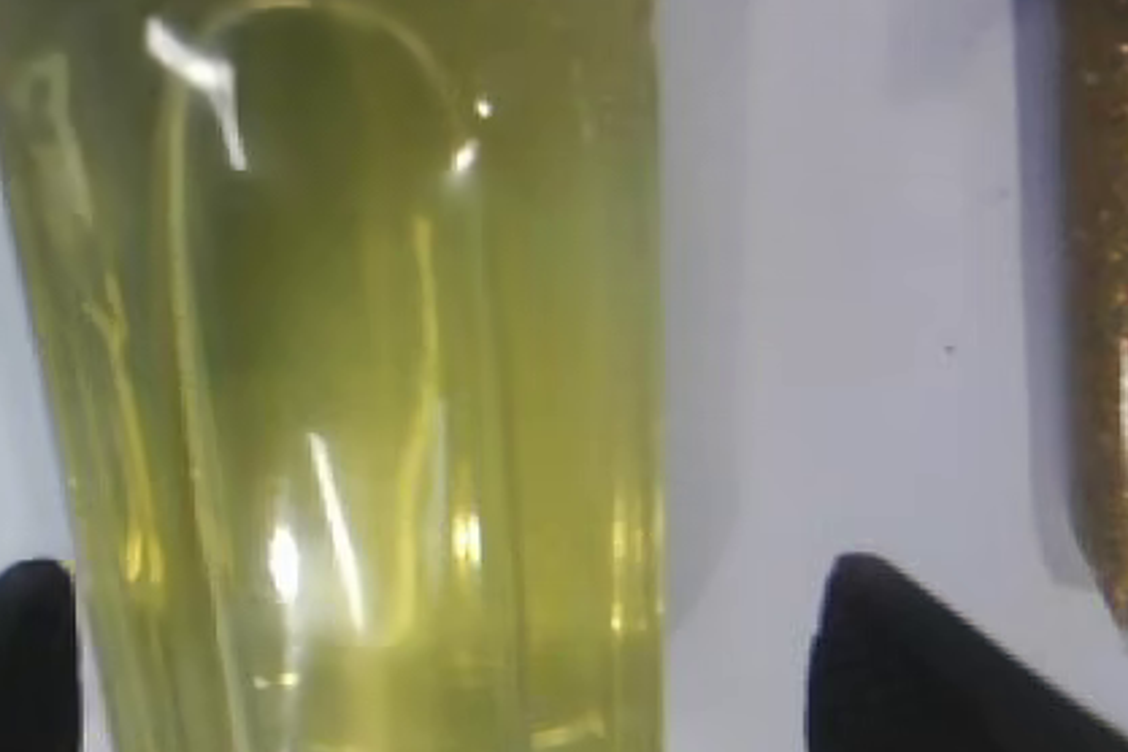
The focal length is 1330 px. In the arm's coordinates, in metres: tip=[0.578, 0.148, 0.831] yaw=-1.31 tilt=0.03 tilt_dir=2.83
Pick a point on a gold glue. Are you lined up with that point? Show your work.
Gold glue: pixel (1126, 239)
Going straight down, the gripper lands at: (449, 355)
Gap right in the picture ≈ 0.083 m
Gap up in the picture ≈ 0.020 m
Picture right, in the arm's axes = (cos(yaw), sin(yaw)) = (cos(-1.31), sin(-1.31)) = (0.258, -0.966)
Picture up, in the arm's axes = (-sin(yaw), cos(yaw)) = (0.966, 0.258)
Move = gap right · picture right + gap up · picture up = 0.083 · (0.258, -0.966) + 0.020 · (0.966, 0.258) = (0.041, -0.075) m
Goal = tip + move = (0.578, 0.148) + (0.041, -0.075) = (0.619, 0.073) m
Length of the move = √(0.041² + (-0.075)²) = 0.085 m
Lined up (within 0.02 m)? 0.085 ≥ 0.02, so no
